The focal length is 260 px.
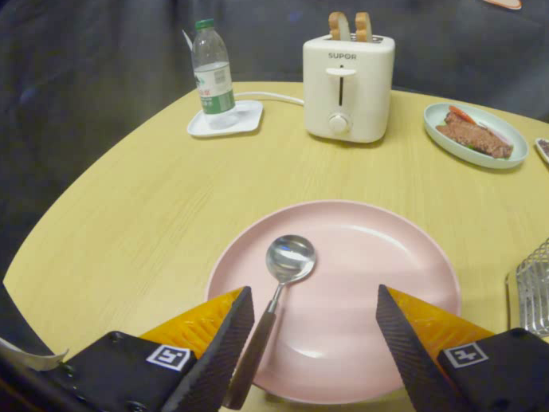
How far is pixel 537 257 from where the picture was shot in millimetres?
135

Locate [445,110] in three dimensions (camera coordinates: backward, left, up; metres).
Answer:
(-0.398, -0.327, 0.215)

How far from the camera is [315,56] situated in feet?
0.936

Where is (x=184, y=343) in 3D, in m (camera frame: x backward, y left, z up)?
(-0.088, 0.039, -0.064)

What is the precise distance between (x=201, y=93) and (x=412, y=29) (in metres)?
0.531

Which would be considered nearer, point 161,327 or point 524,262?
point 161,327

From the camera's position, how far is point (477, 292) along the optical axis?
183 millimetres

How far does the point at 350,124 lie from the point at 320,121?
4.6 cm

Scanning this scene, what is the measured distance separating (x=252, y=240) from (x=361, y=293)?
112mm

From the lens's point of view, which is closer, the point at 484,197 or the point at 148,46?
the point at 484,197

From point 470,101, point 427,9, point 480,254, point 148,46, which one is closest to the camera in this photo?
point 480,254

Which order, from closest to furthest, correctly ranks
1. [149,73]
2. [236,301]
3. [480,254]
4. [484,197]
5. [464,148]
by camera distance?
[236,301]
[480,254]
[484,197]
[464,148]
[149,73]

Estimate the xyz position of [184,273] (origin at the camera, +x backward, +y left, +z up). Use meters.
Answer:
(-0.253, 0.095, -0.080)

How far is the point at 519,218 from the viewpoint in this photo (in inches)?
8.87

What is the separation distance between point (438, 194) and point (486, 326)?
197mm

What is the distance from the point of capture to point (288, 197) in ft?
1.023

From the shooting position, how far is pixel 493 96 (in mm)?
448

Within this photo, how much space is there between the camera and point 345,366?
0.162 m

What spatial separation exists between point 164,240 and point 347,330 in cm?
22.3

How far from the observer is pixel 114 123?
73.1 cm

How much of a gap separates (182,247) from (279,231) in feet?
0.372

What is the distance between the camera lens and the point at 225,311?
12.1cm
